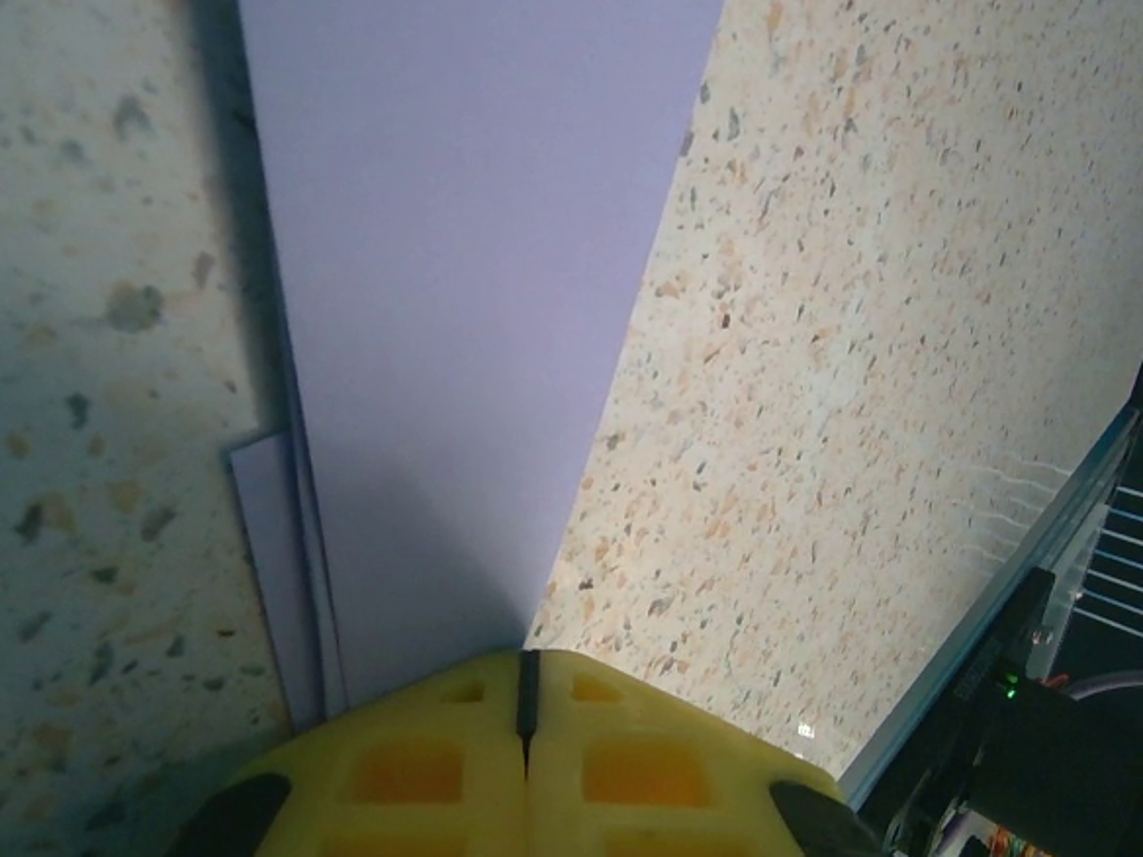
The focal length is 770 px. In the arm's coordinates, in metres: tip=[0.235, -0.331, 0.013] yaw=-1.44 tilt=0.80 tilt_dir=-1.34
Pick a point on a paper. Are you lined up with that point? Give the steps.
Paper: pixel (478, 280)
Where the gripper would land if lowered vertically: (509, 682)
Error right in the picture: about -0.004 m
Error up in the picture: about 0.052 m
Picture right, in the arm's axes = (cos(yaw), sin(yaw)) = (cos(-1.44), sin(-1.44)) = (0.130, -0.991)
Picture up, in the arm's axes = (-sin(yaw), cos(yaw)) = (0.991, 0.130)
Move = error right * picture right + error up * picture up = -0.004 * (0.130, -0.991) + 0.052 * (0.991, 0.130) = (0.051, 0.011) m
New position = tip + move = (0.235, -0.331) + (0.051, 0.011) = (0.286, -0.320) m
Distance to move = sqrt(0.051^2 + 0.011^2) = 0.052 m
Lined up (within 0.02 m)? 0.052 >= 0.02, so no
